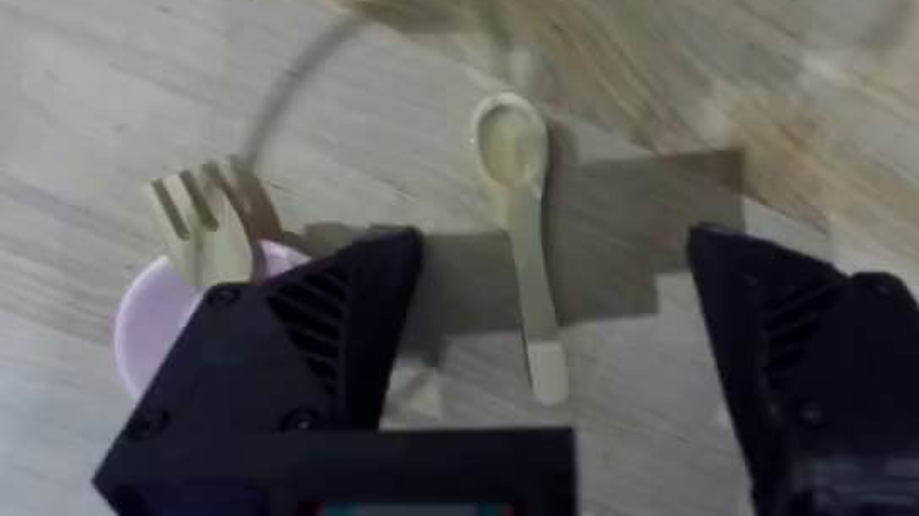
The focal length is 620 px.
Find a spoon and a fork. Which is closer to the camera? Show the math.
Spoon: pixel (520, 229), depth ≈ 20.6 cm
Fork: pixel (214, 220), depth ≈ 18.3 cm
Depths: 18.3 < 20.6
Closer to the camera: fork
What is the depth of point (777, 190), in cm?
21.4
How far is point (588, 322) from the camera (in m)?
0.220
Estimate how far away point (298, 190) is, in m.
0.200
